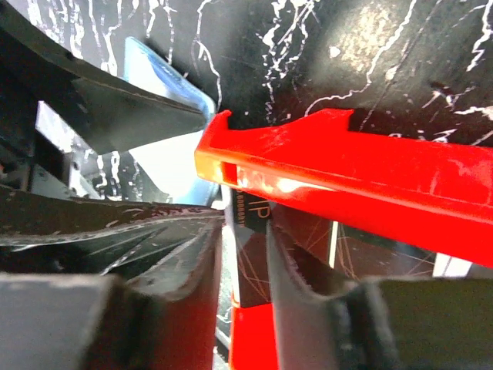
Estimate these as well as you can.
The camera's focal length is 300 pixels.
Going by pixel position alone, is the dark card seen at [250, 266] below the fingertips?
Yes.
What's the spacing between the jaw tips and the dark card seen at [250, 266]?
2.4 centimetres from the fingertips.
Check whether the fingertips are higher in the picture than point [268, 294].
Yes.
